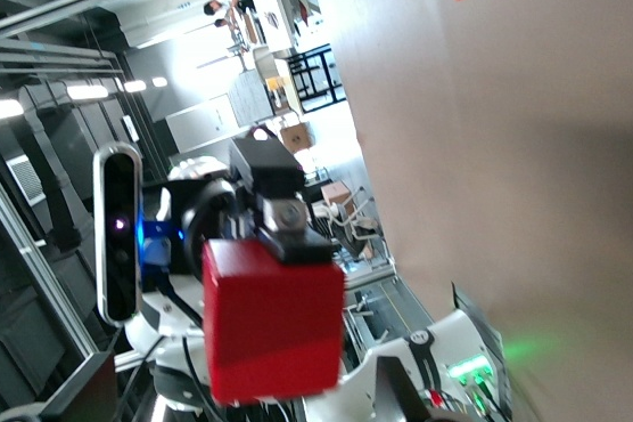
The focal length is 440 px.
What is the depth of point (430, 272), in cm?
110.7
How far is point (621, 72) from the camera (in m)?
0.35
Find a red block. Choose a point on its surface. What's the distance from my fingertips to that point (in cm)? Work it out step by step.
Where the fingertips would meet: pixel (250, 365), depth: about 16.4 cm
Red block: pixel (272, 316), depth: about 14.8 cm
Ahead = object depth - fingertip depth = 14.8 - 16.4 = -1.6 cm
Right of the fingertips: about 0.8 cm
Down from the fingertips: about -2.2 cm
Straight-line distance = sqrt(ahead^2 + right^2 + down^2) = sqrt((-1.6)^2 + 0.8^2 + (-2.2)^2) = 2.8 cm
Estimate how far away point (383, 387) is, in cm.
13.7
